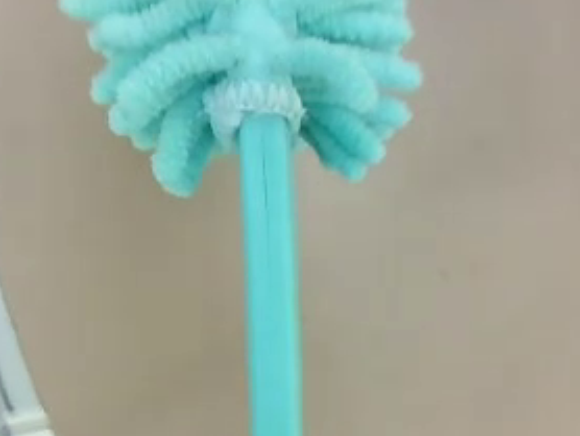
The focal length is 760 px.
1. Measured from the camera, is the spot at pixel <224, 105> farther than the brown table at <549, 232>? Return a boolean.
false
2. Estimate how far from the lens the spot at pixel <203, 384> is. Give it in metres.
0.465 m
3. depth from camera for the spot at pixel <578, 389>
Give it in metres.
0.481 m
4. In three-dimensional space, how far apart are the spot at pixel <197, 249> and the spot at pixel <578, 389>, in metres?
0.271 m
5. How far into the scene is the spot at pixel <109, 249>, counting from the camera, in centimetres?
43.7 cm
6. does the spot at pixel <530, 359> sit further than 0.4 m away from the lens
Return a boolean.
true
